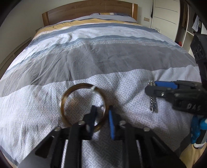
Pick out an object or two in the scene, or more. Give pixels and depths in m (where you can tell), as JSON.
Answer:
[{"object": "wooden headboard", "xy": [77, 10]}, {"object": "duvet", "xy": [38, 116], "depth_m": 0.091}, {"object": "amber bangle", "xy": [63, 103]}]

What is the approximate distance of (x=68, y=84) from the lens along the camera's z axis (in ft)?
0.443

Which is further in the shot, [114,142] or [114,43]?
[114,43]

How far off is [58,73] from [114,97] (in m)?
0.129

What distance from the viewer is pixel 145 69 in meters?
0.162

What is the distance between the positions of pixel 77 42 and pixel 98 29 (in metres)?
0.265

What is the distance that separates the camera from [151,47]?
25.8 cm

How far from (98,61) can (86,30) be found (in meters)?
0.432

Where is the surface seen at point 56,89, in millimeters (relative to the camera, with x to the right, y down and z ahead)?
(-83, 5, 127)

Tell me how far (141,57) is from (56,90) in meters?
0.224

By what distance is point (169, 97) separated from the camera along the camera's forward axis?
0.086 meters

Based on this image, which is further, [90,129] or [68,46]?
[68,46]

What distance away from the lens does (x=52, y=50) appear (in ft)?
0.817

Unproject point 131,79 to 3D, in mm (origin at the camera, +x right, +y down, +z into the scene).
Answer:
(54, -15, 141)

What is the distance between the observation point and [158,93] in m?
0.103

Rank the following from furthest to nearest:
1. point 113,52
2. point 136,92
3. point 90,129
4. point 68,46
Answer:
point 68,46, point 113,52, point 136,92, point 90,129

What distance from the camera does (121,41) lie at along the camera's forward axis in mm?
274

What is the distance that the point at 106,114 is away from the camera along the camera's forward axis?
0.331 feet
